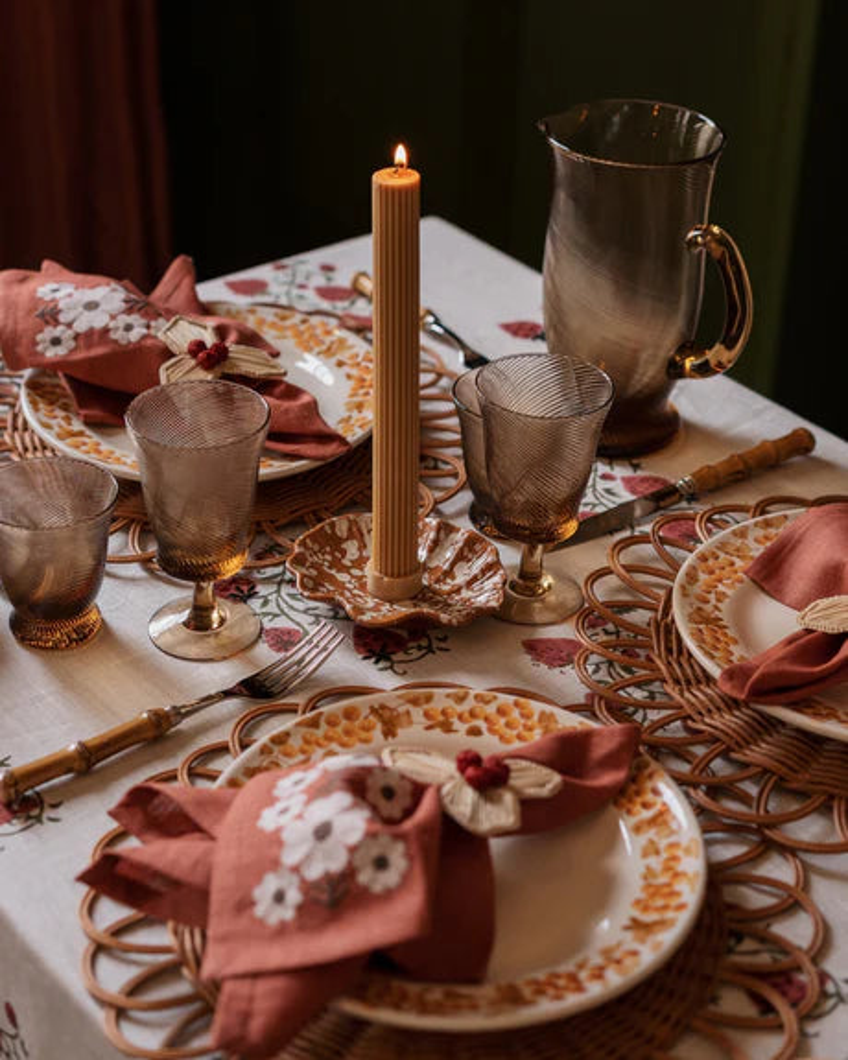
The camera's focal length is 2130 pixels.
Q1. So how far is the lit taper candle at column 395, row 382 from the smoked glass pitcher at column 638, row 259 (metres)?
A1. About 0.27 m.

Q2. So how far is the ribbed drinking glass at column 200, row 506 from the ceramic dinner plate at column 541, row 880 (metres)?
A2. About 0.29 m.

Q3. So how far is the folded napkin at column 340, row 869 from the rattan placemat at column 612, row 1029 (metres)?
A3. About 0.15 m.

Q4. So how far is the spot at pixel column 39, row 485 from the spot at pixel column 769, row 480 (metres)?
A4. About 0.49 m.

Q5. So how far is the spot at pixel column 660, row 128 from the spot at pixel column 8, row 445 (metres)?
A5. About 0.49 m.

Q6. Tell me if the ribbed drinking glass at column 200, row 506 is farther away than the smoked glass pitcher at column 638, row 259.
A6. No

